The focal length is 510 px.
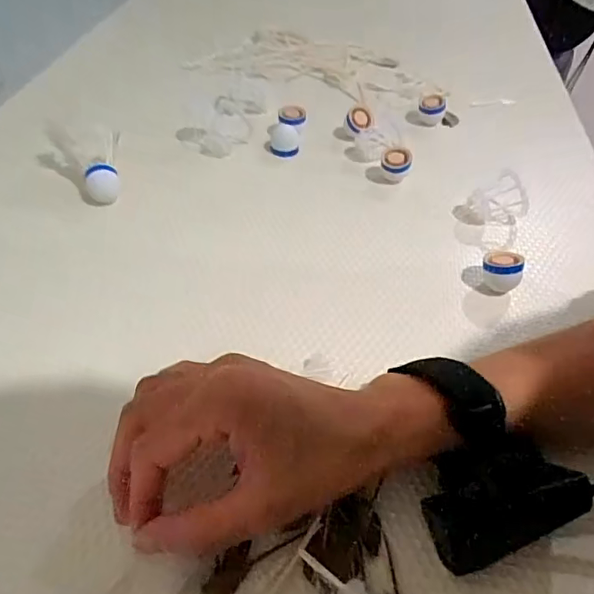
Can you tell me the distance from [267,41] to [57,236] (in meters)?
0.408

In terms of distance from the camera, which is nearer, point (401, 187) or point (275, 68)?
point (401, 187)

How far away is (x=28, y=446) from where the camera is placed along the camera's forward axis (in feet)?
0.929

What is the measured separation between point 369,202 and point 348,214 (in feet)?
0.068

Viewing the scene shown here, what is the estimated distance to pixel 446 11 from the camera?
3.567 ft

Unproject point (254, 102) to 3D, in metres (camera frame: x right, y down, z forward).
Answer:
(-0.044, -0.202, 0.533)

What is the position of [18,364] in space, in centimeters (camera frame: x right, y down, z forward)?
(-17.4, 4.2, 32.0)

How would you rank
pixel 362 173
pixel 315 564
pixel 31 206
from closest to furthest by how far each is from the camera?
pixel 315 564, pixel 31 206, pixel 362 173

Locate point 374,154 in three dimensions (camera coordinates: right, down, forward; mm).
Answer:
(72, -134, 479)

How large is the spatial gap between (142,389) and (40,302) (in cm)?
15.9

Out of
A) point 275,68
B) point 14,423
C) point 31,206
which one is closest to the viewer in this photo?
point 14,423

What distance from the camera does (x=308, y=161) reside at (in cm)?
47.5

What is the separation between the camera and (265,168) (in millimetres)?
476

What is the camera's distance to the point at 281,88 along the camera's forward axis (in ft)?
1.857

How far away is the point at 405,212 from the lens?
0.444 m

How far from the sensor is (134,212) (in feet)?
1.407

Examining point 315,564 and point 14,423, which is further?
point 14,423

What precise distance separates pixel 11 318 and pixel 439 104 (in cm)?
42.1

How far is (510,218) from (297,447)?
0.941 feet

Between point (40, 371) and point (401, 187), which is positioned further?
point (401, 187)

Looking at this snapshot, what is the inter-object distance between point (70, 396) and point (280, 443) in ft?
0.489

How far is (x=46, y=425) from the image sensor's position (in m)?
0.294

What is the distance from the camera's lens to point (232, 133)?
49.7 cm
